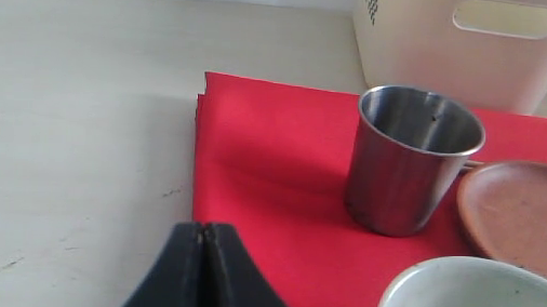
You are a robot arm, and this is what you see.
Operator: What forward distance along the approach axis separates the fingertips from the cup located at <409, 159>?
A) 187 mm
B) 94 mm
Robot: A)
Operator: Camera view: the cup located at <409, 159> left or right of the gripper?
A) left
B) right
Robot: B)
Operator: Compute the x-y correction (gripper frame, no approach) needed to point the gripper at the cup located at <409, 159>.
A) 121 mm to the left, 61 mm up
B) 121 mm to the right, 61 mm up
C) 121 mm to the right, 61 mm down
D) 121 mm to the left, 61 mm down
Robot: C)
